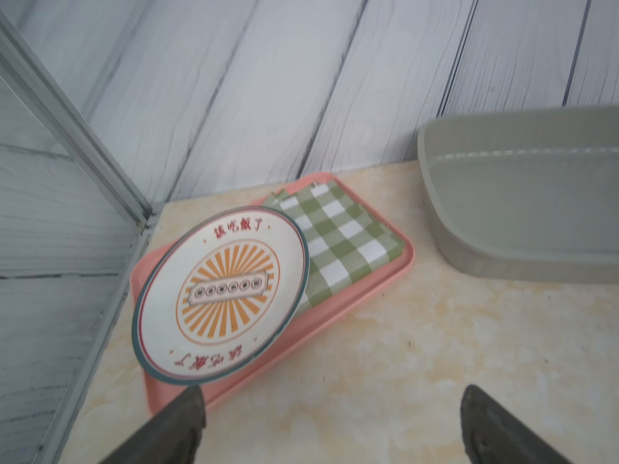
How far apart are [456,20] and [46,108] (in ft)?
1.668

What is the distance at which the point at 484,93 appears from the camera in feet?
1.232

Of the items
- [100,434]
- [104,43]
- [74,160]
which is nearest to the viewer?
[100,434]

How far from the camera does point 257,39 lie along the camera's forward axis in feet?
1.061

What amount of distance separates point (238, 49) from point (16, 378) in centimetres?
40.5

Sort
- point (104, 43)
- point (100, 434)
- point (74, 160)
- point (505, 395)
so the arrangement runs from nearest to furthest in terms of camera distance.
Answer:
point (505, 395)
point (100, 434)
point (104, 43)
point (74, 160)

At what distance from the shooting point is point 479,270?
0.250m

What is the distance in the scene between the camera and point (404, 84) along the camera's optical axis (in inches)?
14.32

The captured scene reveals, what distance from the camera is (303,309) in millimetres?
259

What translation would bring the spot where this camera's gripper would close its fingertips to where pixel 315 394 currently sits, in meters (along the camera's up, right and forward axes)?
(-0.078, 0.001, 0.127)

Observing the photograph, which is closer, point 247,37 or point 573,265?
point 573,265

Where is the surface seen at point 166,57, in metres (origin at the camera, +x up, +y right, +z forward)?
(0.195, -0.170, 0.329)

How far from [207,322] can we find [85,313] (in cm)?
20.4

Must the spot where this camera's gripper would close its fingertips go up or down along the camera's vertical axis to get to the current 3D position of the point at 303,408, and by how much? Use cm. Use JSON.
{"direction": "down", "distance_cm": 8.6}

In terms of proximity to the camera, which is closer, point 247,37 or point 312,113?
point 247,37

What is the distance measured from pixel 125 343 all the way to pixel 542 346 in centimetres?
40.6

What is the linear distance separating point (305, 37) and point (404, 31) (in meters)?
0.123

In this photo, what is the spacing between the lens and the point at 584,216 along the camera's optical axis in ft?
0.954

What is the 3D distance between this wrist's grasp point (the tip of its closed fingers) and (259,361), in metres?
0.163

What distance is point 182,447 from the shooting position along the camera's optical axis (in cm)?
7.8

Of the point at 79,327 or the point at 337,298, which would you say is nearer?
the point at 337,298

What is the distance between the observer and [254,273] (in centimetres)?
28.5

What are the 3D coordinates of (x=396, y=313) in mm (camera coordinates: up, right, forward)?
(-77, 88, 255)

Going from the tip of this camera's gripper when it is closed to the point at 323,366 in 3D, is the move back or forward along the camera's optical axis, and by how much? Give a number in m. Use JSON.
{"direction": "forward", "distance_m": 0.141}

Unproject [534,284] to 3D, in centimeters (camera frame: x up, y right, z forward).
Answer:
(-4.9, 22.7, 24.8)

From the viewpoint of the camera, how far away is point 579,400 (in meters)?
0.182

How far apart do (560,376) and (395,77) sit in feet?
1.172
